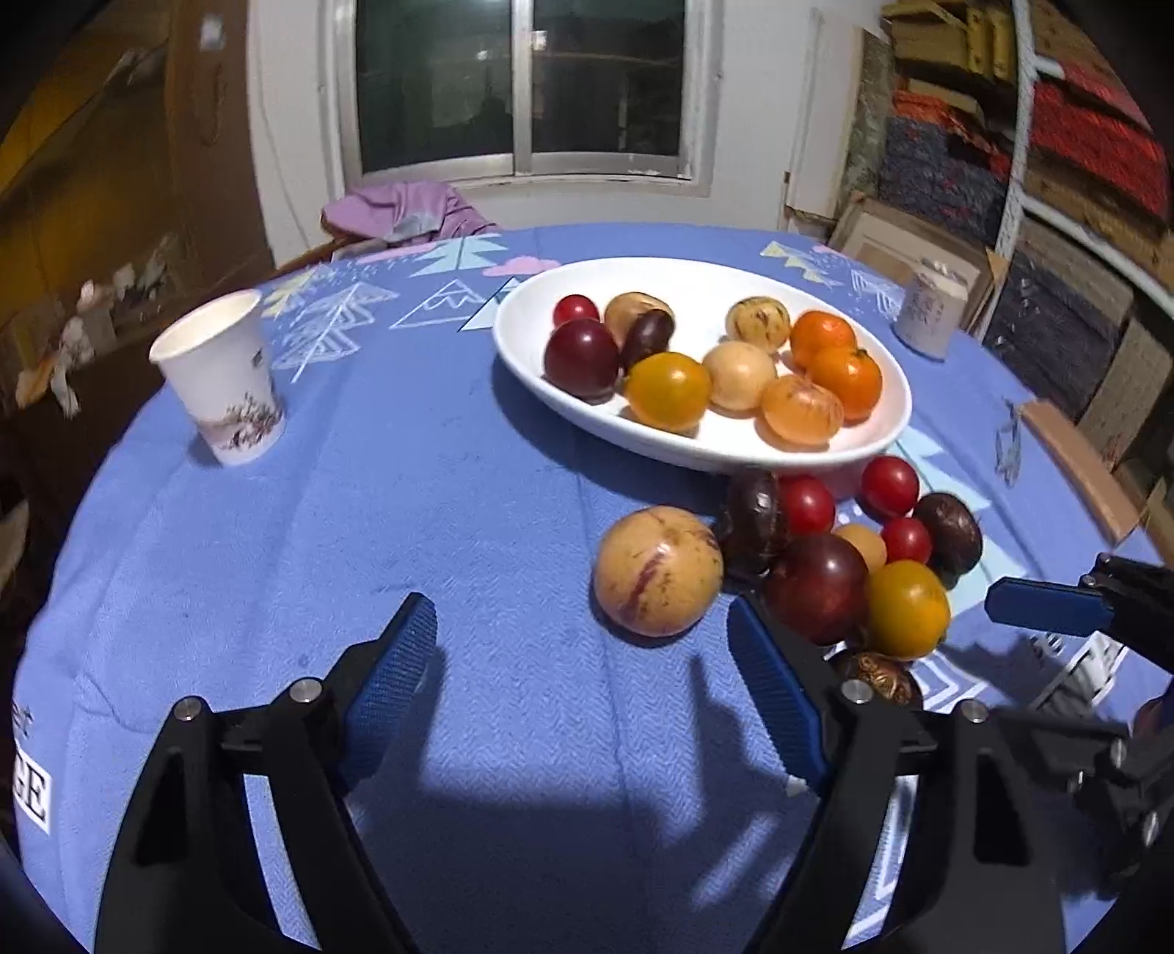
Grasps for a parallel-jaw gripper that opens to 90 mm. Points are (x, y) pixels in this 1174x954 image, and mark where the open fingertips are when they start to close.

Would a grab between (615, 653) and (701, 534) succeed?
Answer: No

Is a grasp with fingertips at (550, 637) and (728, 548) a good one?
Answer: No

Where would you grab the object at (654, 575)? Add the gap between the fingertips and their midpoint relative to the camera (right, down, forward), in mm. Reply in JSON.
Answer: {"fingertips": [[598, 516], [707, 679]], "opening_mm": 75, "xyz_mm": [23, 37, 152]}

